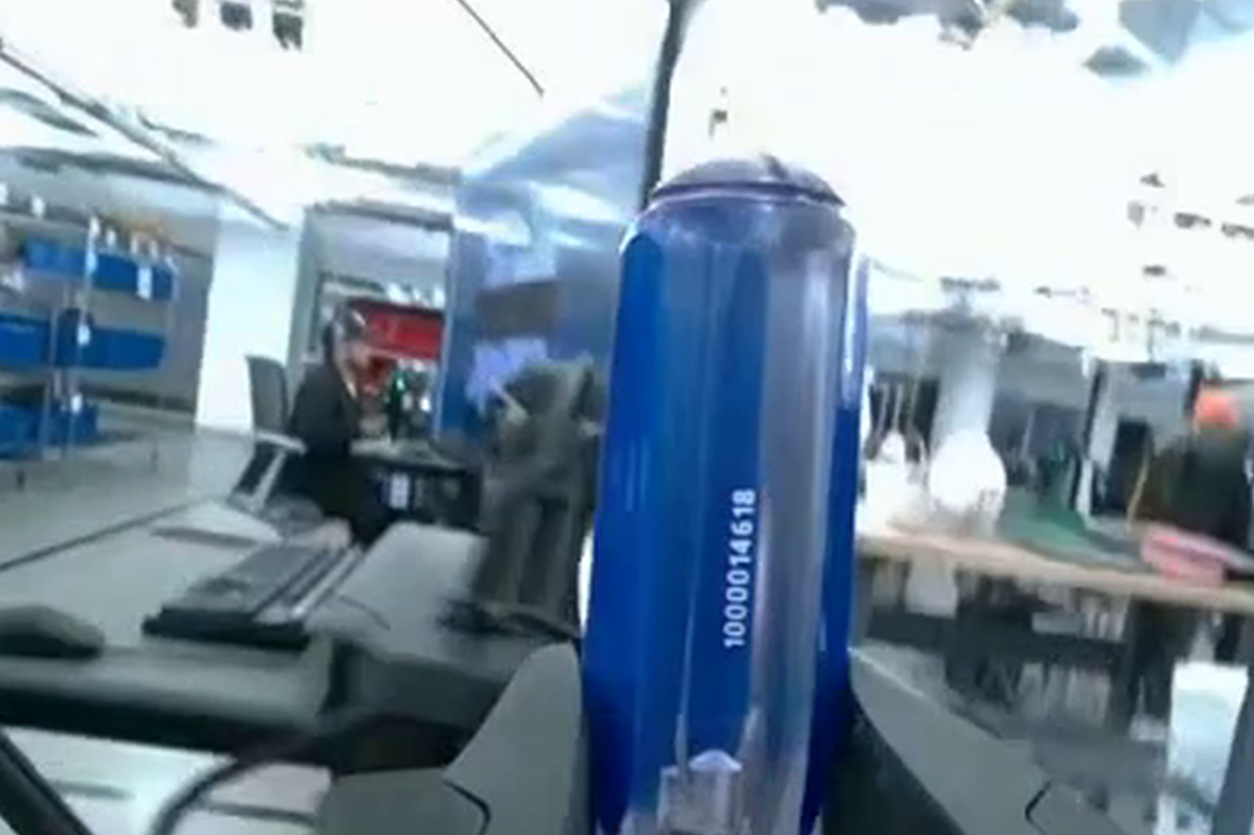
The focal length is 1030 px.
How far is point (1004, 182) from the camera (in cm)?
401.1
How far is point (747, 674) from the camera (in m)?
0.085
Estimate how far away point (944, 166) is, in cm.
402.8
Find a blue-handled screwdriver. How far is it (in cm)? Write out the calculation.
Pixel: (712, 557)
Edges: (590, 620), (850, 633)
Apparent span = sqrt((850 - 590)^2 + (633 - 620)^2) = 260 px
Actual span: about 2.3 cm
Depth = focal length * actual span / apparent span = 1030 * 2.3 / 260 = 9.1 cm
